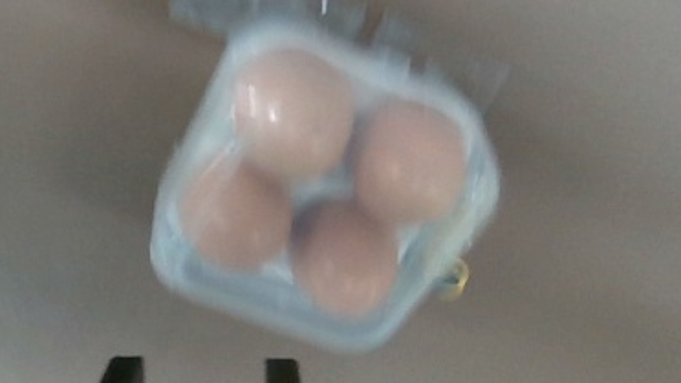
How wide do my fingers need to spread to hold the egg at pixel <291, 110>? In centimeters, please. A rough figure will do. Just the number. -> 4
